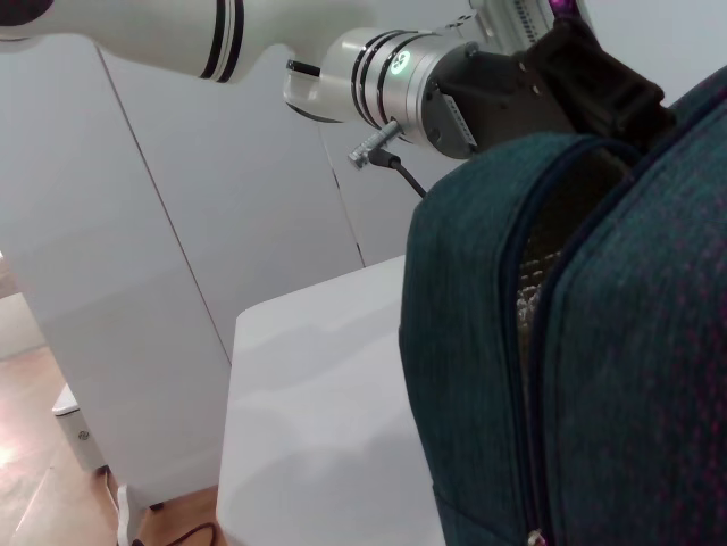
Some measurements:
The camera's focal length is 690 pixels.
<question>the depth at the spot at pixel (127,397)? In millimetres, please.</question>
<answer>That's 1823 mm.</answer>
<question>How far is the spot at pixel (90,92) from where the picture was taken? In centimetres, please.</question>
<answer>I'd say 146.9 cm.</answer>
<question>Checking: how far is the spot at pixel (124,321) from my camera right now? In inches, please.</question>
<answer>The depth is 67.6 in.</answer>
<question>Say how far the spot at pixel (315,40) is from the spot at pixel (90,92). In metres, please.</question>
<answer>They're about 1.200 m apart.</answer>
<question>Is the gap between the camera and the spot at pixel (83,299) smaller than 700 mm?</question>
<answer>no</answer>
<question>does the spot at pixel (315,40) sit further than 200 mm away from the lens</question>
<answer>yes</answer>
